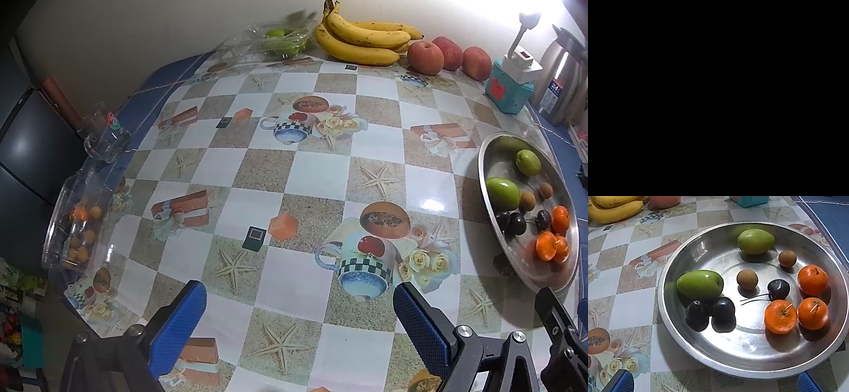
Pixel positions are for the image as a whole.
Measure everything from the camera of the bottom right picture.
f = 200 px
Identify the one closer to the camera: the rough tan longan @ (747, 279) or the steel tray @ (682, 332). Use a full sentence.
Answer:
In the comparison between the rough tan longan @ (747, 279) and the steel tray @ (682, 332), the closer to the camera is the steel tray.
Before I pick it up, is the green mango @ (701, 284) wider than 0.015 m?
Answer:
yes
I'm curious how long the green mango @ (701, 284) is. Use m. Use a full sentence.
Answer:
Judging from the image, the green mango @ (701, 284) is about 0.056 m long.
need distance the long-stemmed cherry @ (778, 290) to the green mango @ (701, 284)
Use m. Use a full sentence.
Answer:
The green mango @ (701, 284) lies at a distance from the long-stemmed cherry @ (778, 290) of about 0.091 m.
